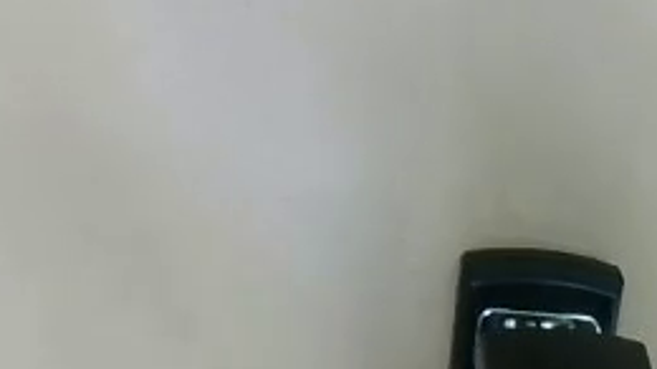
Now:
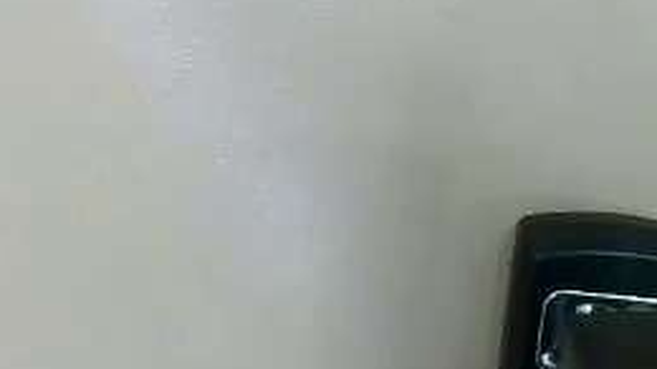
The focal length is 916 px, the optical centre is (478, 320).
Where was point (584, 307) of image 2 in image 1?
[509, 322]
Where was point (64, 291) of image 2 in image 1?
[108, 311]
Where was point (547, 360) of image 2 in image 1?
[474, 360]
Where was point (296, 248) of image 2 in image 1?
[289, 277]
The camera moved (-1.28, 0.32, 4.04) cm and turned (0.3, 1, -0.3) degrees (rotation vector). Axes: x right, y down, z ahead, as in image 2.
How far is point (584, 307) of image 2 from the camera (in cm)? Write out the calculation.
Same point in image 1: (509, 322)
Lens distortion: small
With the camera's turn undone = (509, 322) rotated by (-0.3, -1, 0.3) degrees = (493, 327)
Parallax in x = 493 - 584 = -91 px
Pixels from centre = 493 - 478 = 15 px
Depth = (focal length * move right - pixels from centre * move ahead) / parallax = (916 * (-1.28) - 15 * 4.04) / (-91) = (-1172.48 - 60.6) / (-91) = -1233.08 / (-91) = 13.6 cm
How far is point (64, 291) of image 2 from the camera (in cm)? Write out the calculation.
Same point in image 1: (108, 311)
Lens distortion: too large to triangulate
Depth: about 13.9 cm
